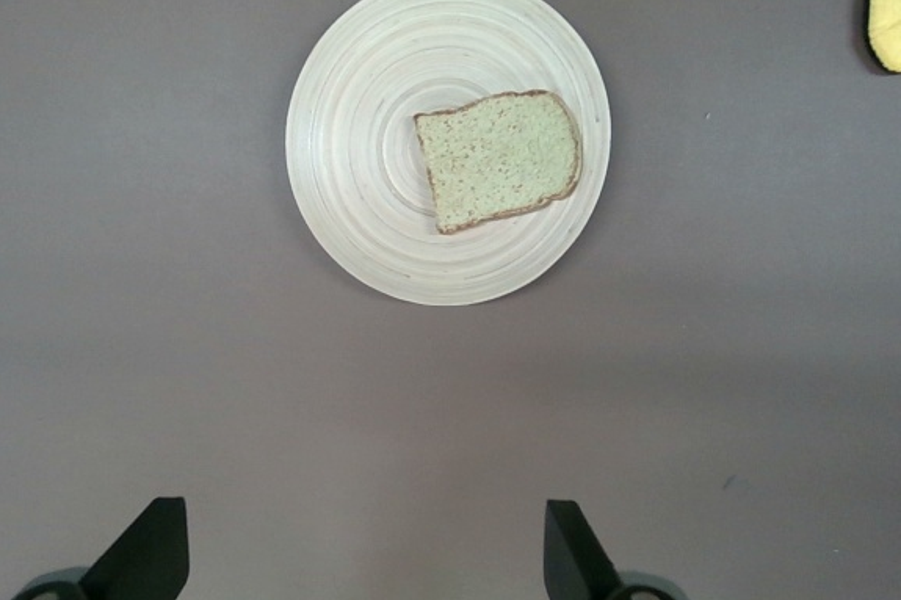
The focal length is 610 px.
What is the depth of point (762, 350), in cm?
61.2
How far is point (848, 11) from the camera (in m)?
0.551
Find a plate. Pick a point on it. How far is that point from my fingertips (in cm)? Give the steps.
Where the fingertips would meet: pixel (366, 535), depth ≈ 16.4 cm
Plate: pixel (436, 41), depth ≈ 56.8 cm
Ahead = object depth − fingertip depth = 56.8 − 16.4 = 40.4 cm
Right of the fingertips ≈ 4.0 cm
Down from the fingertips ≈ -31.0 cm
Straight-line distance = √(ahead² + right² + down²) = √(40.4² + 4.0² + (-31.0)²) = 51.1 cm
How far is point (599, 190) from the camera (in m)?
0.556
